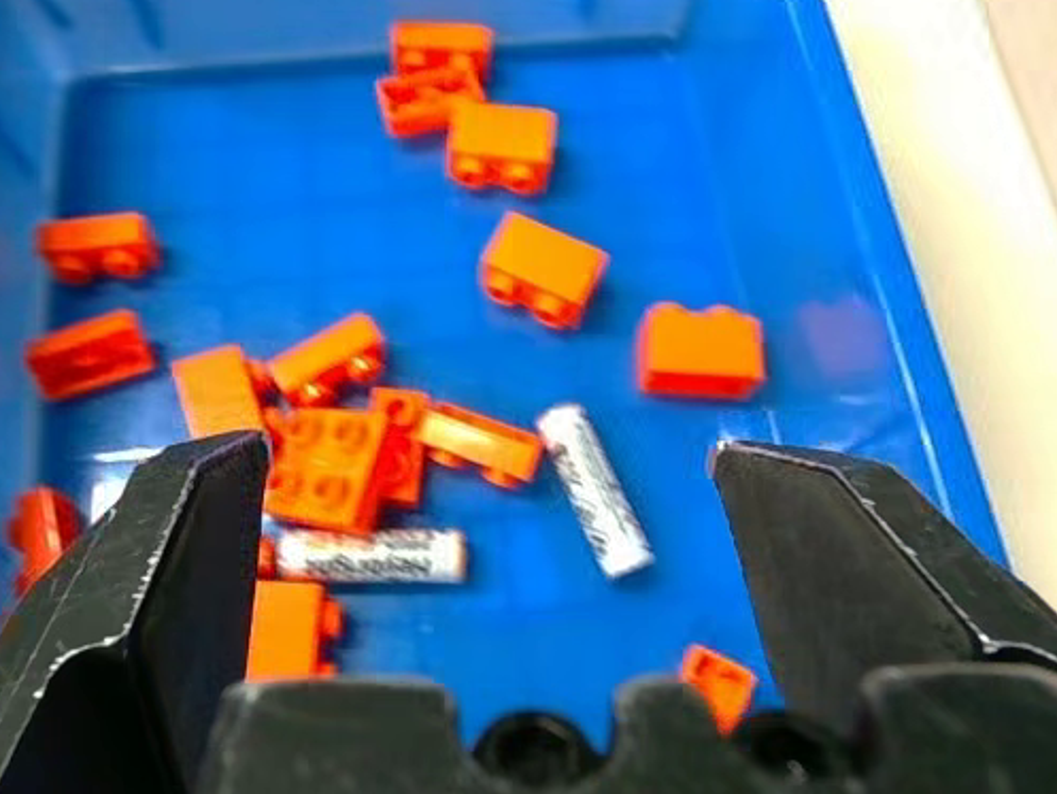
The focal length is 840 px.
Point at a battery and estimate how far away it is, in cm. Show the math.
Pixel: (607, 518)
Edge pixels: (554, 407), (631, 570)
Span in pixels = √((631 − 554)² + (570 − 407)²) = 180 px
Physical span ≈ 4.8 cm
Distance = focal length × physical span / span in pixels = 840 × 4.8 / 180 = 22.4 cm
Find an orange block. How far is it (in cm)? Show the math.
Pixel: (707, 354)
Edge pixels: (636, 346), (763, 356)
Span in pixels = √((763 − 636)² + (356 − 346)²) = 127 px
Physical span ≈ 3.4 cm
Distance = focal length × physical span / span in pixels = 840 × 3.4 / 127 = 22.5 cm
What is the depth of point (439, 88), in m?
0.267
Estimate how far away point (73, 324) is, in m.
0.246
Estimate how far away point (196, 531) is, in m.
0.071
